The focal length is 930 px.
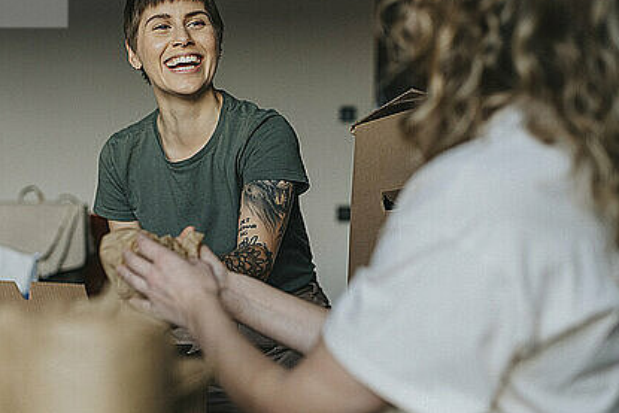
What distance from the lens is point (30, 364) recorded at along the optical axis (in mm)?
497

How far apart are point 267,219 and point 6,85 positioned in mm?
3882

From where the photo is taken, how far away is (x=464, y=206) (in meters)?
0.62

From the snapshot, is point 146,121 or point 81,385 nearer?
point 81,385

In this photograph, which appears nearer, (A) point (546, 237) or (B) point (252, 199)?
(A) point (546, 237)

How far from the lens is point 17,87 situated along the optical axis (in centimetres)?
510

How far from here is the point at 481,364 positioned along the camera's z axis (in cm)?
63

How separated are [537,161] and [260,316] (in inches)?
15.2

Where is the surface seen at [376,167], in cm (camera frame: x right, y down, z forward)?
(12, -7, 163)

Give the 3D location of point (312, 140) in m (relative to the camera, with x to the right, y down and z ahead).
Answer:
(0.02, -0.34, 4.84)

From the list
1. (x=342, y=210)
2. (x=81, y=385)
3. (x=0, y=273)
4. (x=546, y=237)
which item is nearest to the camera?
(x=81, y=385)

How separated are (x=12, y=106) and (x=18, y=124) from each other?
0.35 ft

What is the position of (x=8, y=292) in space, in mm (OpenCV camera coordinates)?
(-293, 84, 898)

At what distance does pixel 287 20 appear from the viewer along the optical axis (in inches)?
193

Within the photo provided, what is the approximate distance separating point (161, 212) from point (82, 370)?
137 centimetres

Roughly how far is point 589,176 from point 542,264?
0.08m

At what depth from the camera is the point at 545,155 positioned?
25.7 inches

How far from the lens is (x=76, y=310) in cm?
53

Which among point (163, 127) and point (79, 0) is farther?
point (79, 0)

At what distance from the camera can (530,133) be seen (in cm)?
67

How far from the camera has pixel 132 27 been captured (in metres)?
1.82

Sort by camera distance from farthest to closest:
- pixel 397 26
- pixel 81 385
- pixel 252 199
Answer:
pixel 252 199, pixel 397 26, pixel 81 385

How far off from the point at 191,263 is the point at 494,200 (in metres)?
0.35
